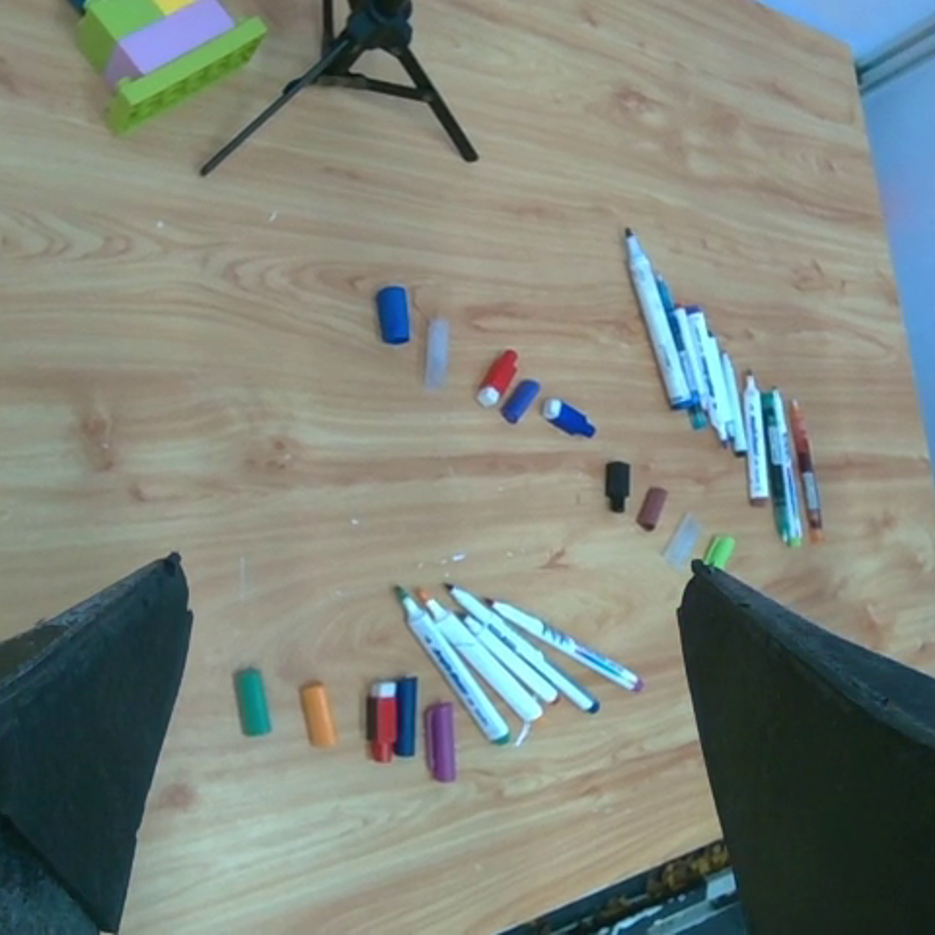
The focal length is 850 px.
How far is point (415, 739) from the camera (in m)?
0.45
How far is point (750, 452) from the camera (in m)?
0.66
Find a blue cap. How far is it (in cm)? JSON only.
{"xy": [390, 297], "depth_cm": 48.7}
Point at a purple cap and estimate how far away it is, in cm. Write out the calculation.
Location: (443, 735)
Edges: (437, 703), (444, 781)
Span in the image = √((444 − 437)² + (781 − 703)²) = 78 px
True span ≈ 4.2 cm
Distance from the camera = focal length × true span ÷ span in the image = 850 × 4.2 ÷ 78 = 45.8 cm
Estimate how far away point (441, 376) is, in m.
0.51
